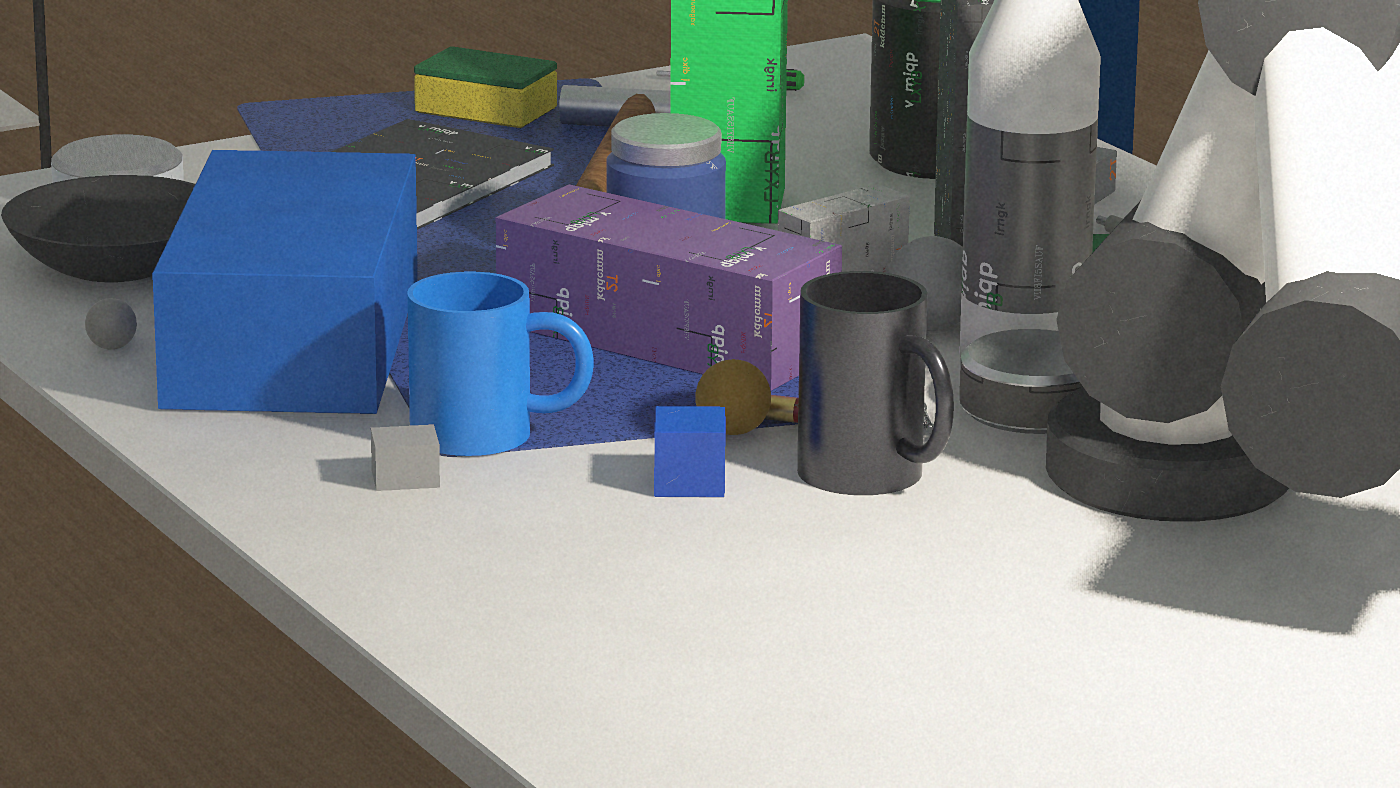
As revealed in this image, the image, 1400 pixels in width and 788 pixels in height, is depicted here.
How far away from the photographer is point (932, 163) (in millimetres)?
2833

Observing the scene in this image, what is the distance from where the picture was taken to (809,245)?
250.1cm

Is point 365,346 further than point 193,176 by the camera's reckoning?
No

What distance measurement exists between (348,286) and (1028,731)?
1.795 feet

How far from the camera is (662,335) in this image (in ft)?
8.208

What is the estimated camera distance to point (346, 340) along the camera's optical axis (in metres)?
2.415

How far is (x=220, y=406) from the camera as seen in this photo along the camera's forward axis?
243.3cm

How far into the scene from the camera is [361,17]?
5595mm

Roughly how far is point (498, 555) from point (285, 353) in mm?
241

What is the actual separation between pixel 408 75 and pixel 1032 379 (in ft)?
9.936

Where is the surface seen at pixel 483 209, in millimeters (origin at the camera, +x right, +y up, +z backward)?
(-141, 120, -2772)

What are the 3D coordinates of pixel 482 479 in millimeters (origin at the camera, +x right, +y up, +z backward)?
(-120, -47, -2346)

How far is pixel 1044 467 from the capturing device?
236.9 cm

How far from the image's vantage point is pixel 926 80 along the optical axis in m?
2.813

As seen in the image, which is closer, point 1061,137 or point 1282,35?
point 1282,35

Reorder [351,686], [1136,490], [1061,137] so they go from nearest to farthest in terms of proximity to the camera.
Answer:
1. [351,686]
2. [1136,490]
3. [1061,137]
